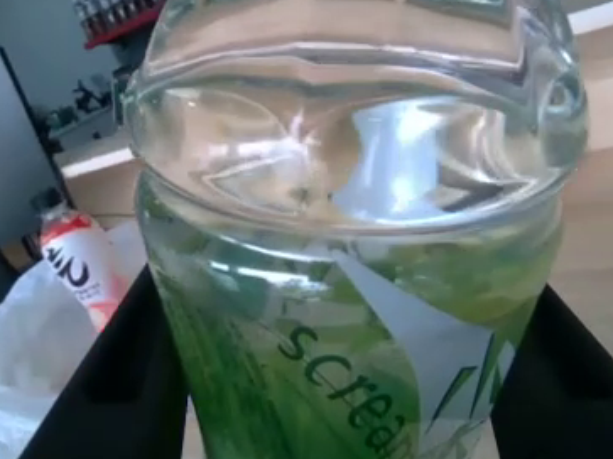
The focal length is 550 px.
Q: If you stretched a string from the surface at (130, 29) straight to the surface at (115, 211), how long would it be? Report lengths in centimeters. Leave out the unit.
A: 156.0
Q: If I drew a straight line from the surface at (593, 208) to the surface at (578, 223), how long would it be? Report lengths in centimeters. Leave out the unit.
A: 2.5
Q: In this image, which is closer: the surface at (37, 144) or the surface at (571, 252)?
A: surface at (571, 252)
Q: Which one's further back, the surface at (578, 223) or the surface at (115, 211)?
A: surface at (115, 211)
